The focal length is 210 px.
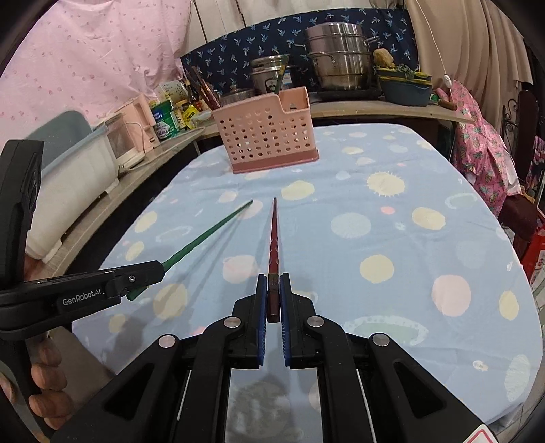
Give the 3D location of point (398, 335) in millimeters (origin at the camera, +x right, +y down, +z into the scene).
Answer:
(101, 86, 133)

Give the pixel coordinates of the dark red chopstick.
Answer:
(273, 239)

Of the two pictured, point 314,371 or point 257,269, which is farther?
point 257,269

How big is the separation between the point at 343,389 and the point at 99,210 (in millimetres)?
547

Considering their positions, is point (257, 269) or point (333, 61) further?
point (333, 61)

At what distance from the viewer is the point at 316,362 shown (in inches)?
2.54

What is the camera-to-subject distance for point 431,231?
196 millimetres

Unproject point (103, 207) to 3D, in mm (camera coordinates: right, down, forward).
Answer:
(-401, -51, 376)

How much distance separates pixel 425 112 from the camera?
0.498m

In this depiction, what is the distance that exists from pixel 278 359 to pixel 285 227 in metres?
0.163

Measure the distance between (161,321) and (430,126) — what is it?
3.263 feet

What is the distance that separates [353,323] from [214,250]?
0.191m

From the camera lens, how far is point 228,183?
406 millimetres

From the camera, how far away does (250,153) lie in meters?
0.402

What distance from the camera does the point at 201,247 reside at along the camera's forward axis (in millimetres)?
279

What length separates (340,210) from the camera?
26.6 cm

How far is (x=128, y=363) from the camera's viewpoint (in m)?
0.157

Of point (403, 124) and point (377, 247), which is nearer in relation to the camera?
point (377, 247)
